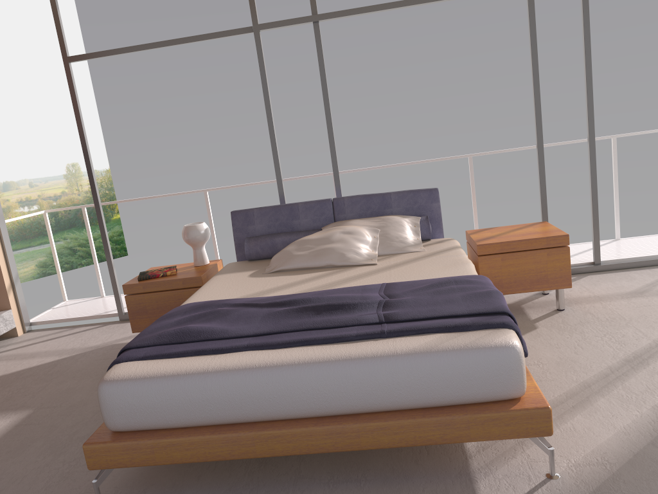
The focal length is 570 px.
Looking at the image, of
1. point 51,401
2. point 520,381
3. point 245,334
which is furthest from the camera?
point 51,401

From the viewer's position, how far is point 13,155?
2060 centimetres

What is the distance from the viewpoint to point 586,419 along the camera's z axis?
2671 mm

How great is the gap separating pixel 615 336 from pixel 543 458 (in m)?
1.45

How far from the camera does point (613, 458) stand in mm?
2355

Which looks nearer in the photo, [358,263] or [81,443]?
[81,443]

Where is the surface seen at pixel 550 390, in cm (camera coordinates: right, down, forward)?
(116, 75, 298)

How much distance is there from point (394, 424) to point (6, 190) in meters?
21.9

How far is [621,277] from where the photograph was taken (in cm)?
465

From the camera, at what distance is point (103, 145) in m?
22.9

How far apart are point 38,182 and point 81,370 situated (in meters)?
19.5

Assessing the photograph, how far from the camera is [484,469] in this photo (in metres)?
2.40

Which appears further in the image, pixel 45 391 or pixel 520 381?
pixel 45 391

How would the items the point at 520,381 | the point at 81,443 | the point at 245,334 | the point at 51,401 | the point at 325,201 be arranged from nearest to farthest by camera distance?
the point at 520,381, the point at 245,334, the point at 81,443, the point at 51,401, the point at 325,201

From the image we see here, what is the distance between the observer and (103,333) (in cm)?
511

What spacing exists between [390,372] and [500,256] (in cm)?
200

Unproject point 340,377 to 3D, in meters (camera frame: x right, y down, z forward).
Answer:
(0.05, 0.53, 2.32)

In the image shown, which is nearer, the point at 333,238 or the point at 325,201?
the point at 333,238

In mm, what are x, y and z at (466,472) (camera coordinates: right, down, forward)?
(577, 948, 2399)

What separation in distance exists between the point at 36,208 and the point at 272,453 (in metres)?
21.8

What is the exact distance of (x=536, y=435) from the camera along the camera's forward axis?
2.25 metres

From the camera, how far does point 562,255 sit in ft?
13.0

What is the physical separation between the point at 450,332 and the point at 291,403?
2.41 feet
